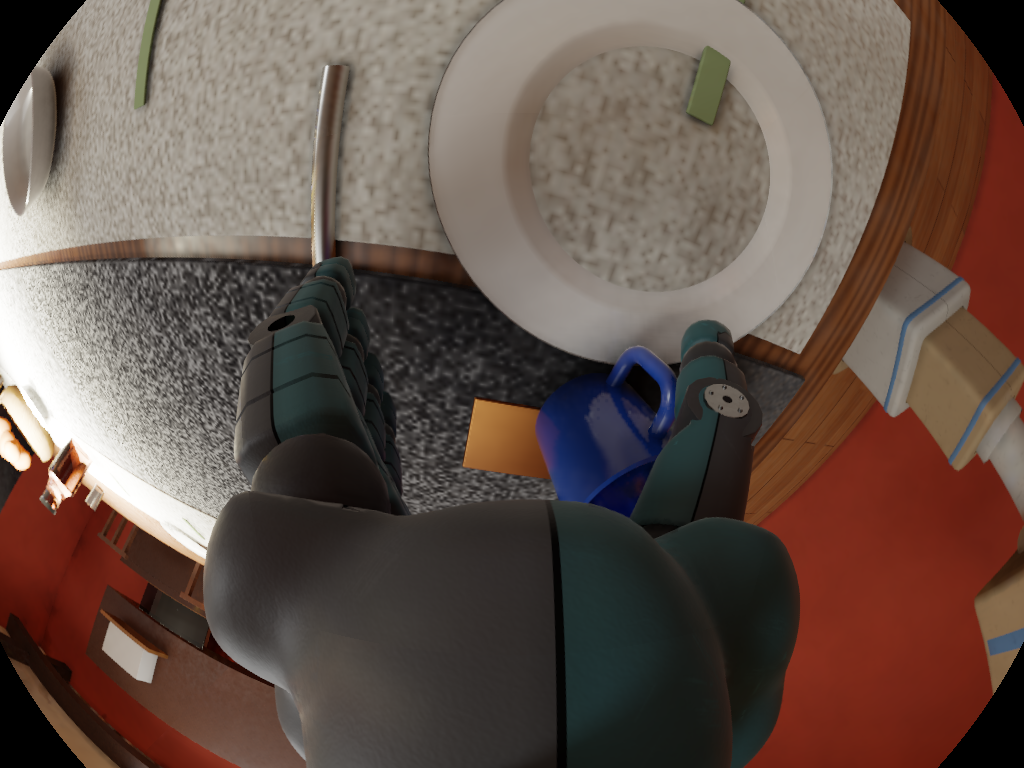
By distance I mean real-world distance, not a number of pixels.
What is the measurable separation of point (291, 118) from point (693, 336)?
10.15 inches

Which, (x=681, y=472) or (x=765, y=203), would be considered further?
(x=765, y=203)

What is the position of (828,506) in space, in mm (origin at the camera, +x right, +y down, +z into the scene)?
(2081, 806, 1491)

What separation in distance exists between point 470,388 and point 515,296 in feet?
0.276

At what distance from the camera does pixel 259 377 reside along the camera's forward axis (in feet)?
0.209

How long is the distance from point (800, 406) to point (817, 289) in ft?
0.477

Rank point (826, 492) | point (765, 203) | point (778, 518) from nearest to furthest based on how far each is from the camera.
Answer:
point (765, 203) < point (826, 492) < point (778, 518)

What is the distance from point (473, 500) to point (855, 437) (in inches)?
96.77

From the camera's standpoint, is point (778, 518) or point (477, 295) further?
point (778, 518)

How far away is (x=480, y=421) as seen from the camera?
0.276 meters

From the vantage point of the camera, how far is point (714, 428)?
0.097m

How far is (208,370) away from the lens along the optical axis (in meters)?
0.250

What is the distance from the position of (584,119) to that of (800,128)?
0.141 metres

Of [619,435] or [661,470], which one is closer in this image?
[661,470]

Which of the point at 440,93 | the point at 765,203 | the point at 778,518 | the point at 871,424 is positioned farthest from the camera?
the point at 778,518

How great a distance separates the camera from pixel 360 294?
208mm

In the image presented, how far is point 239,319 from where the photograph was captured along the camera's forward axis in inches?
8.51

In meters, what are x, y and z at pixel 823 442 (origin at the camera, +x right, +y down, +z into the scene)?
(1.908, 0.358, 1.487)

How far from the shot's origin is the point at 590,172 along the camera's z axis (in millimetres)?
161

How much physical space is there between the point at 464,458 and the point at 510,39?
1.021 ft

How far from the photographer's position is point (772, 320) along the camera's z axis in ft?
0.691

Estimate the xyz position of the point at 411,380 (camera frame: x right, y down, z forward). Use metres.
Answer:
(-0.076, -0.003, 0.253)

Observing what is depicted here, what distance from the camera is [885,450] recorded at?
1142mm
